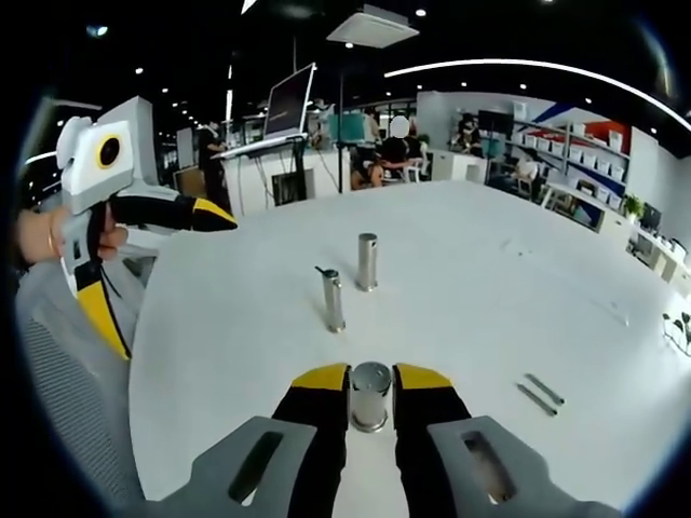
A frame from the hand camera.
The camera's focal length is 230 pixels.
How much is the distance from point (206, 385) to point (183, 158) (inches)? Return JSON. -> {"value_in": 191.2}
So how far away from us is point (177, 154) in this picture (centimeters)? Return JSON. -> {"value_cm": 296.6}
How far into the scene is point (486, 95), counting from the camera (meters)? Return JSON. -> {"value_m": 3.680}
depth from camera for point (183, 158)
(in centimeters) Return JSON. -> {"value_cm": 306.4}
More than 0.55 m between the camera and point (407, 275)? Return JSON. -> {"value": false}
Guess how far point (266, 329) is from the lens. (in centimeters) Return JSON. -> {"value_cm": 20.5}
